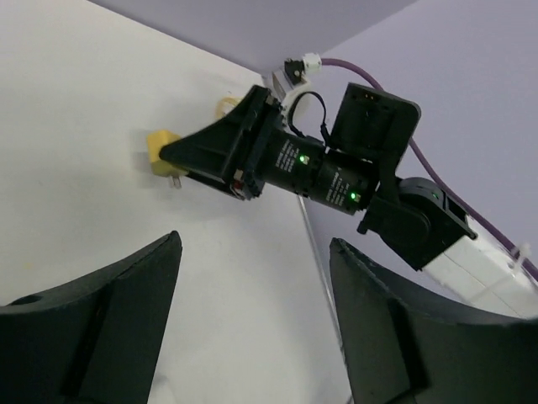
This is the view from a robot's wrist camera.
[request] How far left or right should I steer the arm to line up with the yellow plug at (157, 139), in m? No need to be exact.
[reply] From here, 0.11 metres to the left.
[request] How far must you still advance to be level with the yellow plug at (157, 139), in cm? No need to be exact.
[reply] Approx. 19 centimetres.
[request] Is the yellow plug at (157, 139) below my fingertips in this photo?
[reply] No.
